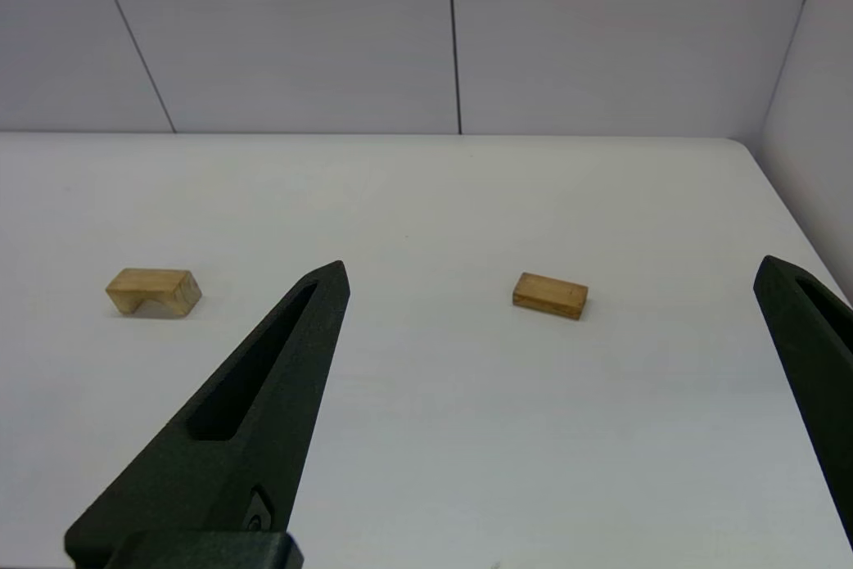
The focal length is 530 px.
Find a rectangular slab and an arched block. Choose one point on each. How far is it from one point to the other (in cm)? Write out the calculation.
Rectangular slab: pixel (549, 295), depth ≈ 43.1 cm
Arched block: pixel (155, 291), depth ≈ 42.2 cm
Offset in the image plane ≈ 31.8 cm
Depth offset = 43.1 - 42.2 = 0.9 cm
Distance = √(offset in the image plane² + depth offset²) = √(31.8² + 0.9²) = 31.8 cm
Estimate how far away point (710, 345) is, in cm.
40.4
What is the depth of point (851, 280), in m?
0.497
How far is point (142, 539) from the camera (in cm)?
6.1
